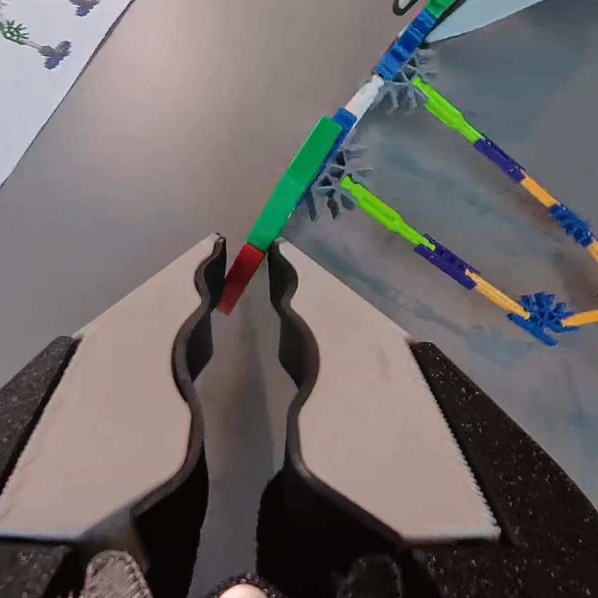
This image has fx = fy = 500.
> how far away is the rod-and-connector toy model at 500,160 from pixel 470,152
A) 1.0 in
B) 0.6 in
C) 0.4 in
A
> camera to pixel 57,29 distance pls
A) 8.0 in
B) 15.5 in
A
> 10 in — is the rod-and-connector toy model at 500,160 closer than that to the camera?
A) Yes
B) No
A
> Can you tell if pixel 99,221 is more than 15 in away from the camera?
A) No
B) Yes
A
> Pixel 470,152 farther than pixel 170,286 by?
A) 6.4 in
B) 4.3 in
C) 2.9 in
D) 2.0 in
B
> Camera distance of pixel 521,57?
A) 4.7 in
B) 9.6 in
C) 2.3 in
B
